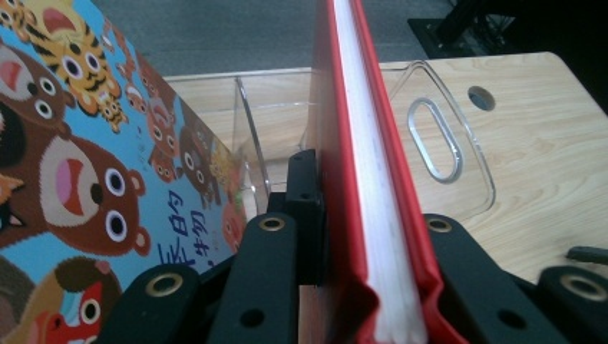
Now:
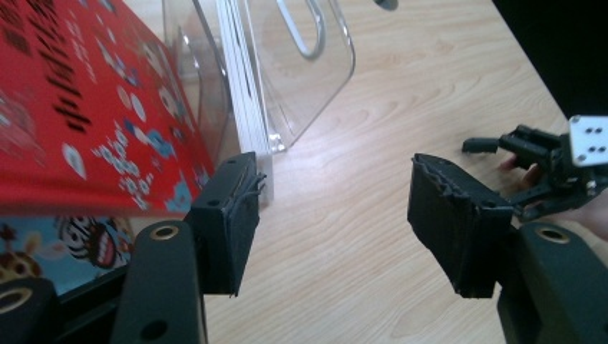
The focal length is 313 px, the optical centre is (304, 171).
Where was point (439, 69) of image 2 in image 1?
[540, 169]
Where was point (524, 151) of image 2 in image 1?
out of view
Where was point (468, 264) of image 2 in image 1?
on the gripper
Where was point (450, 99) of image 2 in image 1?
[554, 200]
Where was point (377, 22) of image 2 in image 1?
[477, 122]
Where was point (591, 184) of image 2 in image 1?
out of view
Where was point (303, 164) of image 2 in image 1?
hidden
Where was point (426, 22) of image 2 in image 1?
[524, 121]
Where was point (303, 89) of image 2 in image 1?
[427, 202]
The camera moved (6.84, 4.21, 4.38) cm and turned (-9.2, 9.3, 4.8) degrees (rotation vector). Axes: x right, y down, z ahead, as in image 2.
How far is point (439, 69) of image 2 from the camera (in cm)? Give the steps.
Same point in image 1: (540, 169)
Lens distortion: small
With the camera's turn undone = (540, 169) rotated by (9.2, -9.3, -4.8) degrees = (469, 105)
Shift in y = 105 - 69 = 36 px
Pixels from centre = 105 - 171 = -66 px
Depth = (focal length * move down - pixels from centre * move ahead) / shift = (313 * 4.21 - (-66) * 4.38) / 36 = (1317.73 - (-289.08)) / 36 = 1606.81 / 36 = 44.6 cm
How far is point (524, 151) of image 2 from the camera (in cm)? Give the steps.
Same point in image 1: out of view, so can't triangulate
Depth: about 36.1 cm
